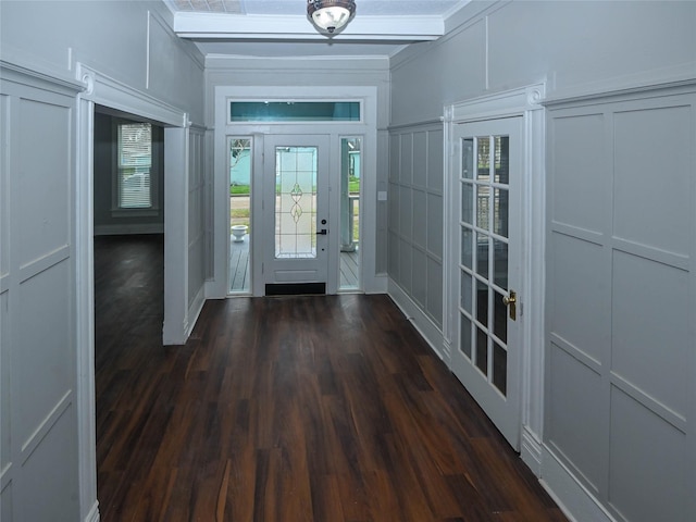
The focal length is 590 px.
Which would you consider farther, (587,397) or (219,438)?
(219,438)

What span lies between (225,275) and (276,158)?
1599 mm

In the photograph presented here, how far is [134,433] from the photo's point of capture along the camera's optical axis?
3.69m

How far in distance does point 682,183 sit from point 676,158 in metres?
0.09

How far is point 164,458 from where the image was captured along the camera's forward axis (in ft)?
11.1

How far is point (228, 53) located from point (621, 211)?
5654mm

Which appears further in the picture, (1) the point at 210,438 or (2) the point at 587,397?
(1) the point at 210,438

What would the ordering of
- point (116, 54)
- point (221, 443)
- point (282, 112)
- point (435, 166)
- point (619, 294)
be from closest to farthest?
point (619, 294)
point (116, 54)
point (221, 443)
point (435, 166)
point (282, 112)

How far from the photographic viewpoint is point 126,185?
13.2 meters

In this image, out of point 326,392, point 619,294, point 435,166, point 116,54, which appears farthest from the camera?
point 435,166

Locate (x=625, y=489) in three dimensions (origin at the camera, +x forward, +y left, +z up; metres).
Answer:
(2.41, -1.13, -0.93)

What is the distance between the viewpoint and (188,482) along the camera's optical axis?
313cm

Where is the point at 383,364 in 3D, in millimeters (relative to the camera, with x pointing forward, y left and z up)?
(5031, -300, -882)

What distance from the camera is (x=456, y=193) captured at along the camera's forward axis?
4.59 metres

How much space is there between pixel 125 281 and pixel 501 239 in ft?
21.0

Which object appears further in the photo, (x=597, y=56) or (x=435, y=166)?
(x=435, y=166)

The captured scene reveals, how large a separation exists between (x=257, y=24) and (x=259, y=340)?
2857 millimetres

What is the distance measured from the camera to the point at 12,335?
1861mm

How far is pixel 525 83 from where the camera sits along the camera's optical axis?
10.8 feet

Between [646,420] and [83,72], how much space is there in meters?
2.62

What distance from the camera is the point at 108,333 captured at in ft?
19.3

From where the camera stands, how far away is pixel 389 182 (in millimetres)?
7406

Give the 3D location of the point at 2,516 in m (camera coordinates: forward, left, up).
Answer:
(1.80, 1.05, -0.78)
